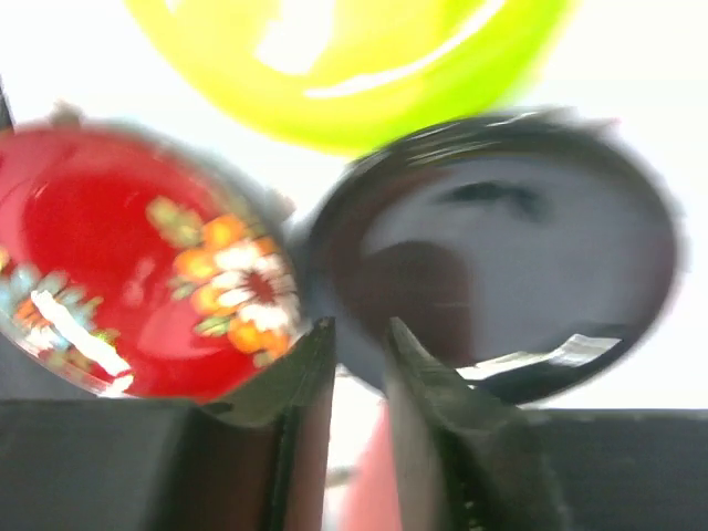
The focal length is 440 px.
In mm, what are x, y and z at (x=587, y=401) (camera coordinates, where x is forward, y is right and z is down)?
(230, 120, 69)

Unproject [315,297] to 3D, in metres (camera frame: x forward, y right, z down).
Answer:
(0.198, -0.021, 0.011)

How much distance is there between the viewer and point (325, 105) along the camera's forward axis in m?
0.16

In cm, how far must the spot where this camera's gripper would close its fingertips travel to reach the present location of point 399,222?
4.7

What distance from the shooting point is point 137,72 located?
16.3 centimetres

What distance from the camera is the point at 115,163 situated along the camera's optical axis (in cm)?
17.2

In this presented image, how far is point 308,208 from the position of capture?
0.614ft

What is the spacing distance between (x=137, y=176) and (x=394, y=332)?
124 millimetres

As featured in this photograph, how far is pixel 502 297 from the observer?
188mm

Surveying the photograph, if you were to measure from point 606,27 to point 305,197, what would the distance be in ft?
0.40

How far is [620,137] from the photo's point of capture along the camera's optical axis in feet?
0.51

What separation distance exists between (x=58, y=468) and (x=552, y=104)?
166mm

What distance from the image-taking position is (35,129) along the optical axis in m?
0.17

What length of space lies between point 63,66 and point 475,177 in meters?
0.16

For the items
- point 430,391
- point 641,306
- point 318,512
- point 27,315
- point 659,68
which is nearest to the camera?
point 430,391

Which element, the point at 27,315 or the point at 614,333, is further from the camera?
the point at 27,315

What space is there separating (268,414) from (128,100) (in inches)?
6.13

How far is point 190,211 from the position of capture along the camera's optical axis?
0.600 feet

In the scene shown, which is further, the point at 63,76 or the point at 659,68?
the point at 63,76

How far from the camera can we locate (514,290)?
18.5cm

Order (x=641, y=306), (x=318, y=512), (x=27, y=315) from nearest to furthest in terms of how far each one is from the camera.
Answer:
(x=318, y=512), (x=641, y=306), (x=27, y=315)

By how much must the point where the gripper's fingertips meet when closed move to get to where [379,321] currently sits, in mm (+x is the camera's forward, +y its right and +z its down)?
(50, 9, 5)

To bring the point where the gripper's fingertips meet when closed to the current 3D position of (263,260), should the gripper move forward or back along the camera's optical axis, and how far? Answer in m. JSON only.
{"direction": "forward", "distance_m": 0.041}

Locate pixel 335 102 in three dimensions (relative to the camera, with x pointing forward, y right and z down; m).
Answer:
(0.155, -0.010, -0.061)

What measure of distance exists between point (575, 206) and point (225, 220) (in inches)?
5.45

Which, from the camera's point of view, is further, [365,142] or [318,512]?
[365,142]

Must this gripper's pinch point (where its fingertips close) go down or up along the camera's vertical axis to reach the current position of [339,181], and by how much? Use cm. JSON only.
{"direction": "up", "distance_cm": 5.4}
